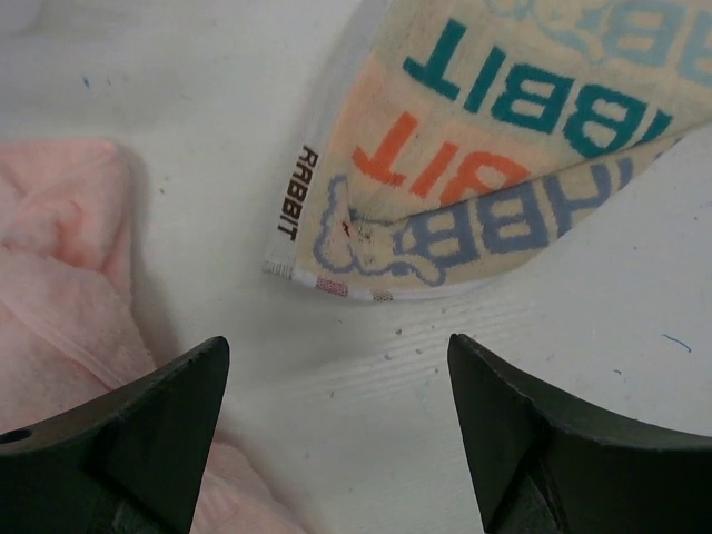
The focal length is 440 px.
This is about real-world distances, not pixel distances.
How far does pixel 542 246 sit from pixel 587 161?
0.053m

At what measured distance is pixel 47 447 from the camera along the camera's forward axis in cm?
6.3

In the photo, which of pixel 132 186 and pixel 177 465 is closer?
pixel 177 465

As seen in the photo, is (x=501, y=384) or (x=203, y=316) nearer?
(x=501, y=384)

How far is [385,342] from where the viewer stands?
24.1cm

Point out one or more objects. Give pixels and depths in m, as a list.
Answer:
- towel [501, 145]: 0.236 m

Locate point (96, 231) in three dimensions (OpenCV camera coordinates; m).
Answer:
(-0.121, -0.018, 0.195)

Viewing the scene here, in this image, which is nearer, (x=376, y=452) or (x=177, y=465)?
(x=177, y=465)

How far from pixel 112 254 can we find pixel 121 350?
0.047 m

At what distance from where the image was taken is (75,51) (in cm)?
21.0

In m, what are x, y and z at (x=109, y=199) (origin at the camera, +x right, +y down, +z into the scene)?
(-0.117, -0.033, 0.198)

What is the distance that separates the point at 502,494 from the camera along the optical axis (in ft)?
0.319

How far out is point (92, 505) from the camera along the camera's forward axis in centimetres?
7.1

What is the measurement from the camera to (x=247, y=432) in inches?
9.10

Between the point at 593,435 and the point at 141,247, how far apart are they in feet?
0.704

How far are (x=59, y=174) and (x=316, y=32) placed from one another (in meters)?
0.147

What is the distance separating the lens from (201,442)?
4.77 inches

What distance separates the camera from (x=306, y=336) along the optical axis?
23.4cm
